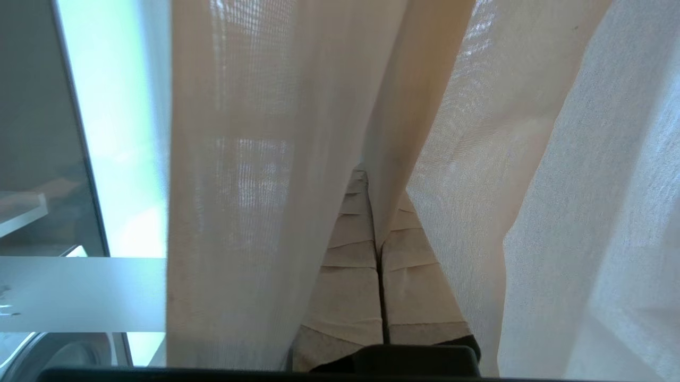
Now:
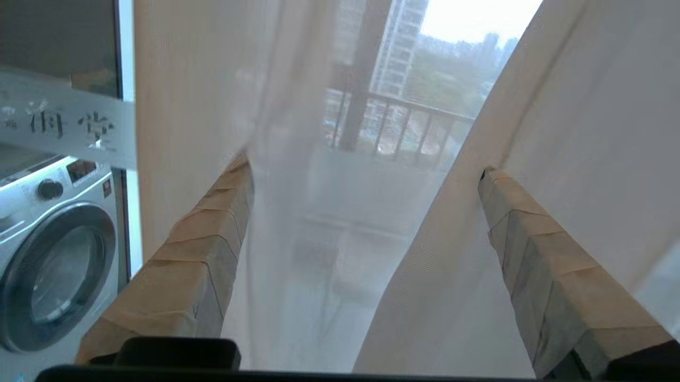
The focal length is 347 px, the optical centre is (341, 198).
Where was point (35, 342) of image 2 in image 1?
out of view
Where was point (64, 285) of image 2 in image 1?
out of view
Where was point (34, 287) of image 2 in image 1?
out of view
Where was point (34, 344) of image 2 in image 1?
out of view
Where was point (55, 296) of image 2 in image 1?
out of view
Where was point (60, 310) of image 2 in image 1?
out of view
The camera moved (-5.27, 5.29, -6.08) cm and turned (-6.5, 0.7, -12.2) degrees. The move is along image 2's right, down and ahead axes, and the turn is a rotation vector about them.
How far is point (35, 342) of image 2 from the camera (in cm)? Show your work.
Match in image 1: out of view, so can't triangulate
Depth ≈ 101.1 cm
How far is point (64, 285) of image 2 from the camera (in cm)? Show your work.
Match in image 1: out of view, so can't triangulate
Depth ≈ 106.6 cm
